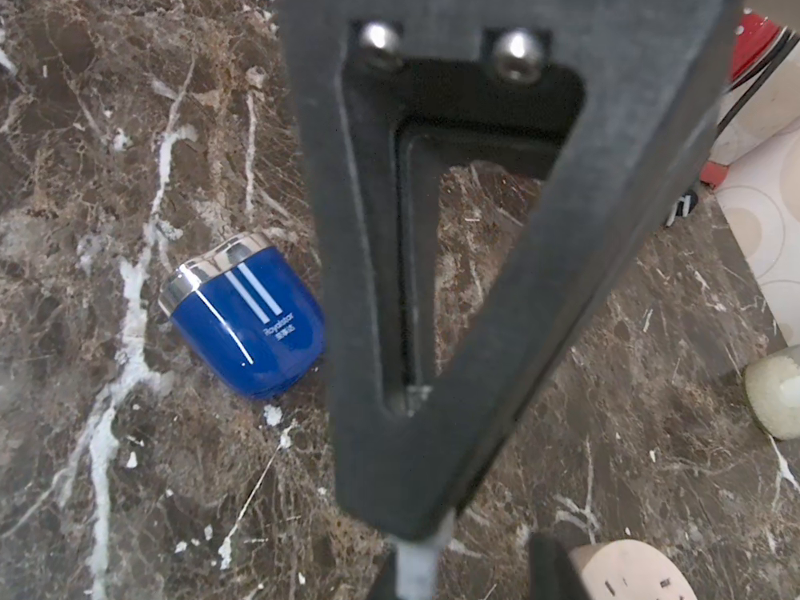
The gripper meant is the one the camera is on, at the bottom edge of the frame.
<question>Give the straight-line distance between the round power strip and the tool tip. Give it in m.</question>
<answer>Approximately 0.233 metres</answer>
